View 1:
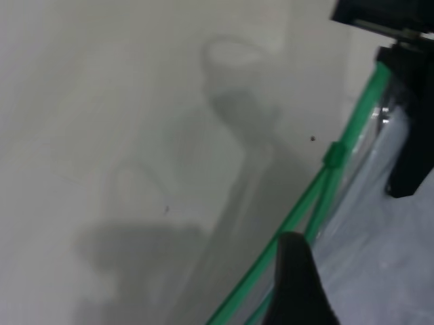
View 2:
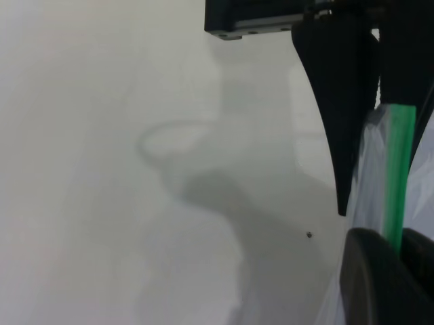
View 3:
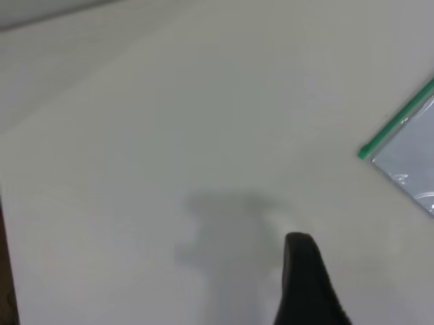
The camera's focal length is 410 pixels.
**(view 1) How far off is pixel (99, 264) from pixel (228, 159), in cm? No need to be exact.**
Close to 13 centimetres.

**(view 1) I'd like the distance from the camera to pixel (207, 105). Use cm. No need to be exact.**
Around 35 centimetres.

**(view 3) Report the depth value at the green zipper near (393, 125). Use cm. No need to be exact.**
About 58 centimetres.

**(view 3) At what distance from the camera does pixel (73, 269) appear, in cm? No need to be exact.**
Roughly 60 centimetres from the viewpoint.

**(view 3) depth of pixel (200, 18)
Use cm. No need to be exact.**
It's about 62 centimetres away.

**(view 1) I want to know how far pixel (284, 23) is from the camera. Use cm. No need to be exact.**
It's roughly 36 centimetres from the lens.

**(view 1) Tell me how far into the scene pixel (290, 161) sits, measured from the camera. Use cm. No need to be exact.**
Looks like 35 centimetres.

